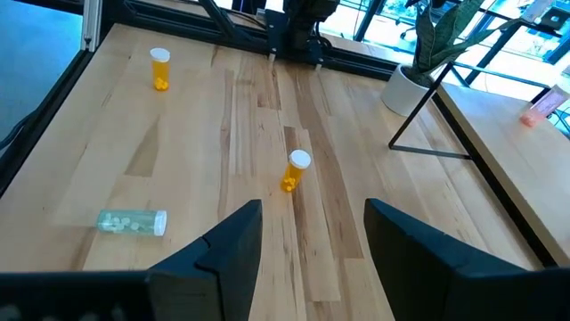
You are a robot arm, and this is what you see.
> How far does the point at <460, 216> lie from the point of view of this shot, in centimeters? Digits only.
47.0
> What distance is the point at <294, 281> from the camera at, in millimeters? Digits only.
321
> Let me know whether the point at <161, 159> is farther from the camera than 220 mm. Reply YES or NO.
YES.
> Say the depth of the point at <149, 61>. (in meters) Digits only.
0.497
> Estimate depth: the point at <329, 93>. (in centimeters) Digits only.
59.6
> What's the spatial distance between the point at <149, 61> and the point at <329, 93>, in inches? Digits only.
13.6
